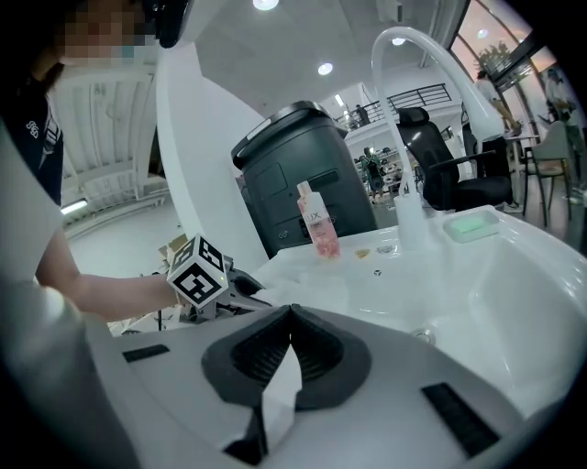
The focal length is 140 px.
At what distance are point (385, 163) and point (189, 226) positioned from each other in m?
5.93

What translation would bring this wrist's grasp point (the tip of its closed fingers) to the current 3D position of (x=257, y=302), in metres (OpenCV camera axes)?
(-0.059, 0.066, 0.133)

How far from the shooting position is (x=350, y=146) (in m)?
4.35

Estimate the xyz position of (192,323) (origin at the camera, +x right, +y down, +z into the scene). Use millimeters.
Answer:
(-189, 160, 201)

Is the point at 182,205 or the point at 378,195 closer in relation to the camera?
the point at 182,205

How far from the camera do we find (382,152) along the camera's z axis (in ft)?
13.36

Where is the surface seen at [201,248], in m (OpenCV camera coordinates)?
(-0.129, 0.014, 0.174)

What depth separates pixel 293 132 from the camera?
1.566ft

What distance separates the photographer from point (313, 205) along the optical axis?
1.080 ft

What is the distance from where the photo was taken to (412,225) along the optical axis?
232 millimetres

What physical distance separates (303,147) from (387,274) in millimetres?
518

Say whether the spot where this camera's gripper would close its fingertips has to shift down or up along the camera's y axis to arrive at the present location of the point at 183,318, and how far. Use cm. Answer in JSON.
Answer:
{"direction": "down", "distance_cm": 10.3}

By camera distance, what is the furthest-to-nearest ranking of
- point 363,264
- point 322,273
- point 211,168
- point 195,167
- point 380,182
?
point 380,182 > point 211,168 > point 195,167 > point 322,273 > point 363,264

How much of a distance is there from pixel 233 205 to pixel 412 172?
2.003ft

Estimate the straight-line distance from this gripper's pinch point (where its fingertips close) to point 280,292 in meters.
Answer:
0.22

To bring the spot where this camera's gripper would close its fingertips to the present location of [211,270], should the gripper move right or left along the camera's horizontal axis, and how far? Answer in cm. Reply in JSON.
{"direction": "left", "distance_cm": 10.0}

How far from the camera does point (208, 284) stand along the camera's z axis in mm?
167

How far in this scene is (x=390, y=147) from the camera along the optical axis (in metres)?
3.85

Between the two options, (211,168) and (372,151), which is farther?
(372,151)

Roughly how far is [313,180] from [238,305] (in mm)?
485

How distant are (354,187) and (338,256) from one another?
0.30 m

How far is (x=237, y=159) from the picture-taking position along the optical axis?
59.3 cm

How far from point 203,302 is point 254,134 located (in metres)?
0.60

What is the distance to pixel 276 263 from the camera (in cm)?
46.9

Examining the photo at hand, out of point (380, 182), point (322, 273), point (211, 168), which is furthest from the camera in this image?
point (380, 182)

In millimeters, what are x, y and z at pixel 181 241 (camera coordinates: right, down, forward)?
(-1306, 34, 1367)

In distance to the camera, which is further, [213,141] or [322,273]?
[213,141]
